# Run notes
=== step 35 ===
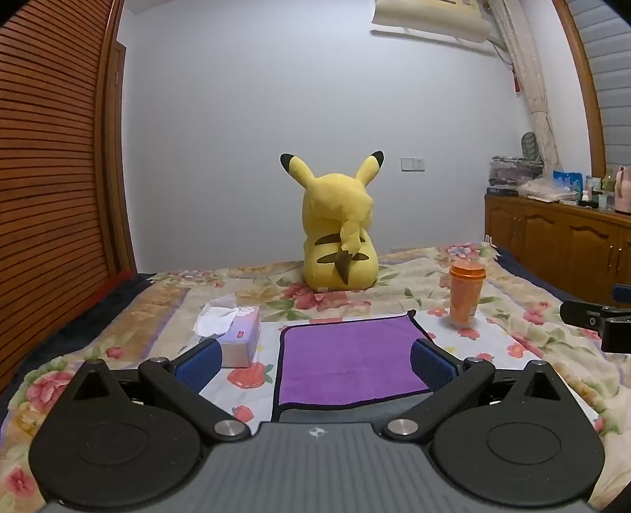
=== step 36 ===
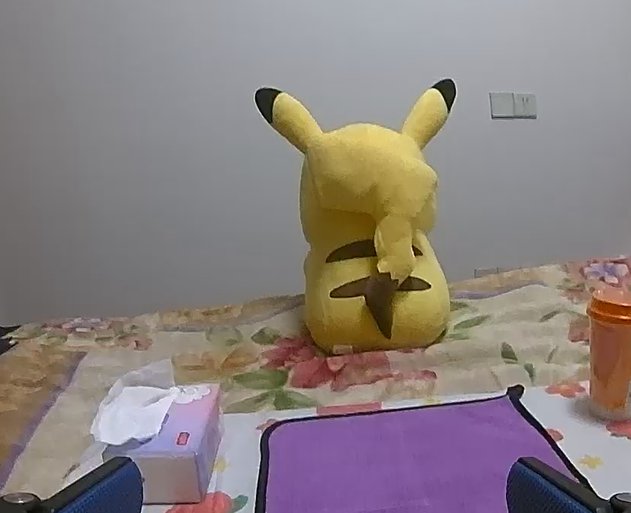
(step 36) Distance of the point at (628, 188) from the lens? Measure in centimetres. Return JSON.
{"answer_cm": 191.0}
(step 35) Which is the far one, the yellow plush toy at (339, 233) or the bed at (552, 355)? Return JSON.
{"answer": "yellow plush toy"}
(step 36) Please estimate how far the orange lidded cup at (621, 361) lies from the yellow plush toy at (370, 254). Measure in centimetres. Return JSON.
{"answer_cm": 42.6}
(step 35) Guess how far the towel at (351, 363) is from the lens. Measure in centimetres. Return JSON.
{"answer_cm": 49.3}
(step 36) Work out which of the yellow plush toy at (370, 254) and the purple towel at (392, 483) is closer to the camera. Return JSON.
{"answer": "purple towel"}
